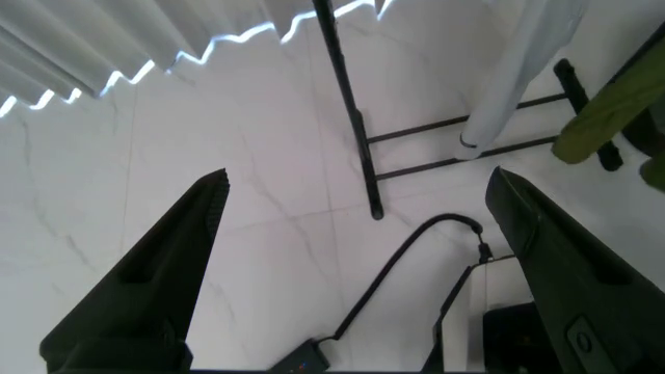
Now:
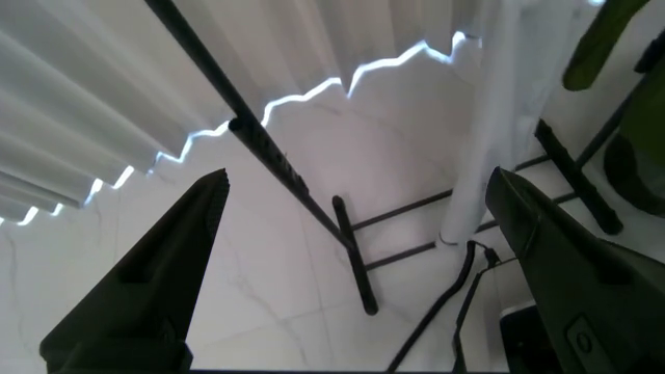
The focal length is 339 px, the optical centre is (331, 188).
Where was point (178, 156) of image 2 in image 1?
[199, 57]
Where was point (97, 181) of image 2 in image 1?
[115, 73]
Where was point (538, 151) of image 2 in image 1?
[557, 88]
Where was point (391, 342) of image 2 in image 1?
[392, 243]
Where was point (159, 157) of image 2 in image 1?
[179, 57]
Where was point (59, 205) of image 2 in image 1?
[75, 91]
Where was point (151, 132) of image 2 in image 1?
[177, 26]
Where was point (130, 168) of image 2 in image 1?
[150, 64]
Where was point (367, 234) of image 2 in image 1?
[381, 147]
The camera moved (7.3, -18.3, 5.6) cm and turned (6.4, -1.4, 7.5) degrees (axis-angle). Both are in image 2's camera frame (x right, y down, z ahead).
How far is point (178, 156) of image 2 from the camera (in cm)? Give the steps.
Same point in image 1: (199, 57)
Lens distortion: small
Corrected for the turn = (199, 57) rotated by (-6.4, 1.4, -7.5) degrees = (200, 117)
Parallax in y = 117 − 156 = -39 px
Pixels from centre = 117 − 188 = -71 px
Depth = (focal length × move down − pixels from centre × move ahead) ÷ parallax = (339 × (-18.3) − (-71) × 5.6) ÷ (-39) = (-6203.7 − (-397.6)) ÷ (-39) = -5806.1 ÷ (-39) = 148.9 cm
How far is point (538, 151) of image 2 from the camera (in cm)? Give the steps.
Same point in image 1: (557, 88)
Lens distortion: small
Corrected for the turn = (557, 88) rotated by (-6.4, 1.4, -7.5) degrees = (549, 98)
Parallax in y = 98 − 151 = -53 px
Pixels from centre = 98 − 188 = -90 px
Depth = (focal length × move down − pixels from centre × move ahead) ÷ parallax = (339 × (-18.3) − (-90) × 5.6) ÷ (-53) = (-6203.7 − (-504)) ÷ (-53) = -5699.7 ÷ (-53) = 107.5 cm
